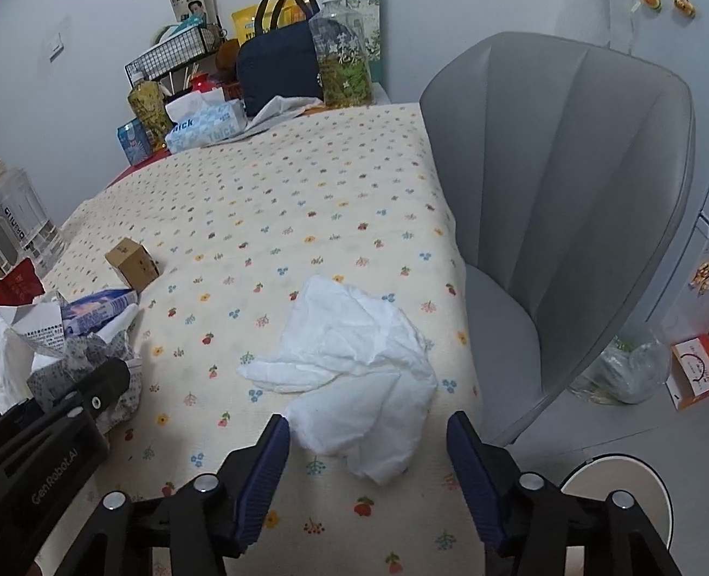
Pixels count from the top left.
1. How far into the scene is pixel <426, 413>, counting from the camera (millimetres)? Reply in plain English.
Pixel <426, 413> appears at a camera distance of 116 mm.
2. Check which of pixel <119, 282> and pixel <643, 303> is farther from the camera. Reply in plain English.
Between pixel <119, 282> and pixel <643, 303>, the one lying at greater depth is pixel <643, 303>.
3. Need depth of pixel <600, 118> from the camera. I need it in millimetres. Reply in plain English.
Pixel <600, 118> sits 309 mm from the camera.
